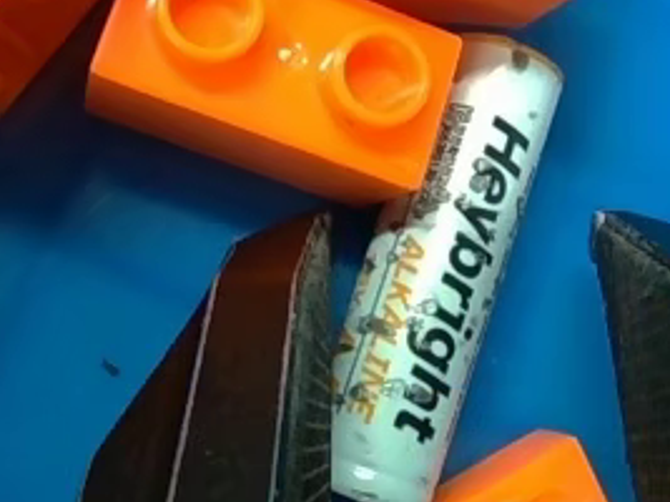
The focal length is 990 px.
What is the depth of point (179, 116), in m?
0.09
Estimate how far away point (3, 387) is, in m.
0.10
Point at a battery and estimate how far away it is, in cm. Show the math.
Position in the image: (440, 272)
Endpoints: (368, 252), (495, 292)
Span in the image = √((495 - 368)² + (292 - 252)²) = 133 px
True span ≈ 1.4 cm
Distance = focal length · true span / span in the image = 990 · 1.4 / 133 = 10.4 cm
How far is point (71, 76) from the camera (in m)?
0.10
